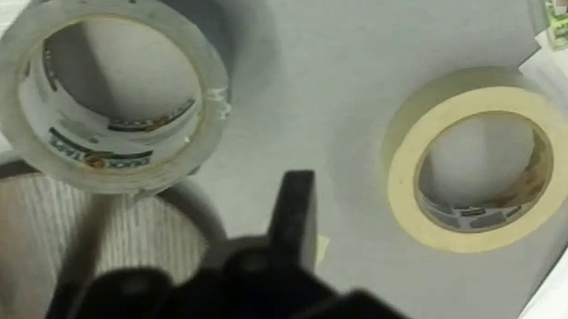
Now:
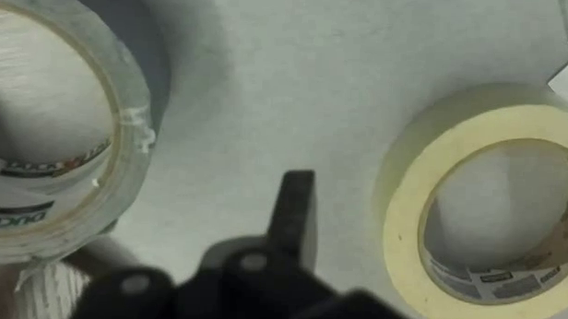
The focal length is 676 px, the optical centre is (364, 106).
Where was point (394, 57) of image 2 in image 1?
[401, 47]
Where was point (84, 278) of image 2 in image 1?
[166, 205]
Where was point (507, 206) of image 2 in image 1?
[484, 158]
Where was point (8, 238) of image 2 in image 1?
[124, 176]
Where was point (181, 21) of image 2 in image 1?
[243, 19]
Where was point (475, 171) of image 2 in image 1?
[460, 132]
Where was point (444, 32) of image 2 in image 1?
[440, 29]
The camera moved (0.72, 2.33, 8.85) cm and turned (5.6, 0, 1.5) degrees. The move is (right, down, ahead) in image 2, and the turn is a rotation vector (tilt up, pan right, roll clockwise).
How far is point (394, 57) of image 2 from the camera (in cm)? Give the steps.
In image 1: (401, 47)
Lens distortion: small
With the camera's turn undone = (401, 47) rotated by (-5.6, 0, -1.5) degrees = (400, 112)
Shift in y = 112 − 57 = 55 px
Pixels from centre = 112 − 106 = 6 px
Depth = (focal length × move down − pixels from centre × move ahead) / shift = (676 × 2.33 − 6 × 8.85) / 55 = (1575.08 − 53.1) / 55 = 1521.98 / 55 = 27.7 cm
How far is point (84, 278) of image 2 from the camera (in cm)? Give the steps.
In image 1: (166, 205)
Lens distortion: small
With the camera's turn undone = (166, 205) rotated by (-5.6, 0, -1.5) degrees = (166, 279)
Shift in x = 166 − 84 = 82 px
Pixels from centre = 166 − 364 = -198 px
Depth = (focal length × move right − pixels from centre × move ahead) / shift = (676 × 0.72 − (-198) × 8.85) / 82 = (486.72 − (-1752.3)) / 82 = 2239.02 / 82 = 27.3 cm
